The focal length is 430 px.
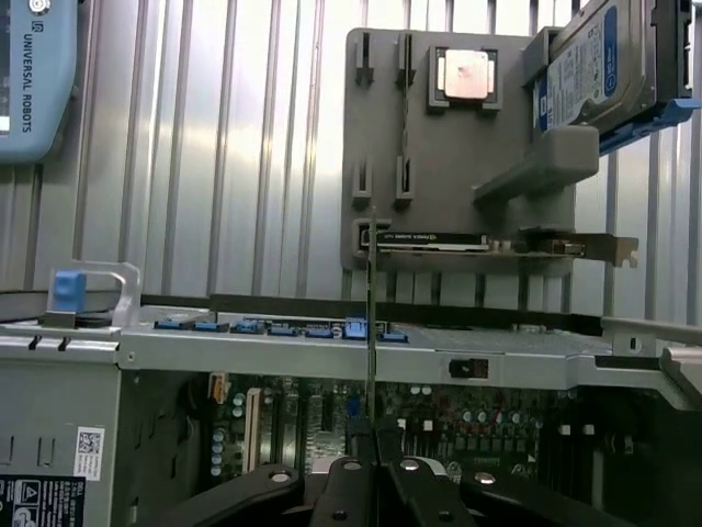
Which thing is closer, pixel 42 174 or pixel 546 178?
pixel 546 178

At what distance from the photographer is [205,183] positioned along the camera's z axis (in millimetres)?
382

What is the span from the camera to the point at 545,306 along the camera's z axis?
39.0 centimetres

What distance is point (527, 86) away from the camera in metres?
0.387

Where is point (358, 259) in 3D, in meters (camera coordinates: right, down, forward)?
(0.007, -0.008, 0.379)

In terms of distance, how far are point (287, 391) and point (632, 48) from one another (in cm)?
33.9

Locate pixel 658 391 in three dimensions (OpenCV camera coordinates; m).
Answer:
(0.170, 0.068, 0.235)

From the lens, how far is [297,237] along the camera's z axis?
1.252ft

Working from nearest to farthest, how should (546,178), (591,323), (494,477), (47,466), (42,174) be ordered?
(494,477) → (47,466) → (546,178) → (591,323) → (42,174)

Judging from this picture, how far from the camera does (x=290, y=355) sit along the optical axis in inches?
8.36

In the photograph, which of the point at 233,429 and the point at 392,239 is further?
the point at 233,429

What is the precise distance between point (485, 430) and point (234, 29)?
0.418 metres

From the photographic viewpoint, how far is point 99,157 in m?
0.378

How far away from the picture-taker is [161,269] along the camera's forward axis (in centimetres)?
37.7

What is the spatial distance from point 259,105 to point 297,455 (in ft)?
0.999

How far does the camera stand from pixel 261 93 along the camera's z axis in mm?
387

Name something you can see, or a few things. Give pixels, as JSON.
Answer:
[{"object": "ram", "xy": [371, 320]}]

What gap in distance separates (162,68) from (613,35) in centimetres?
35.6
